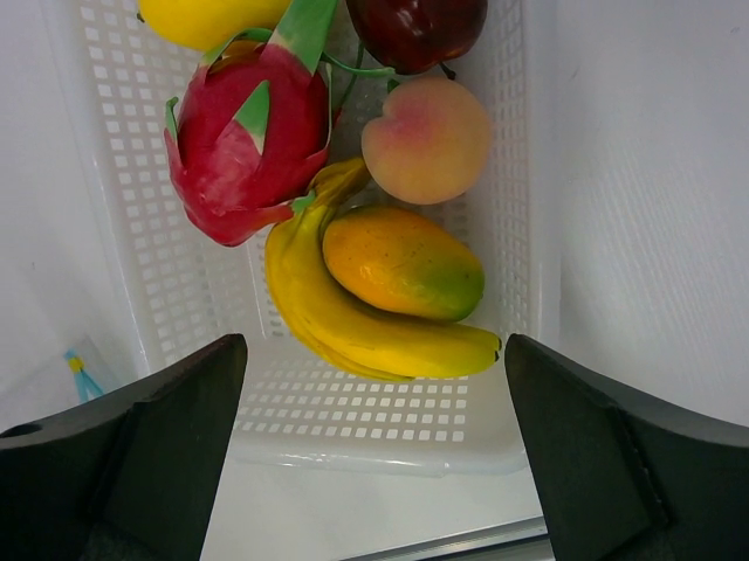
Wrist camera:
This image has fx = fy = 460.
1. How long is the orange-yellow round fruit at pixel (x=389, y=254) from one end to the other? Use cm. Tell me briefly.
I'd say 10.6 centimetres.
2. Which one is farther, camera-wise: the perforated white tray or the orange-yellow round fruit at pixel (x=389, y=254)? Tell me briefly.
Probably the perforated white tray.
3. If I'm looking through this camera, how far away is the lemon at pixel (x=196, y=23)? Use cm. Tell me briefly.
Somewhere near 27.0 centimetres.
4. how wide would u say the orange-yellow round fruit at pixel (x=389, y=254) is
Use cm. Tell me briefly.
I'd estimate 6.4 centimetres.
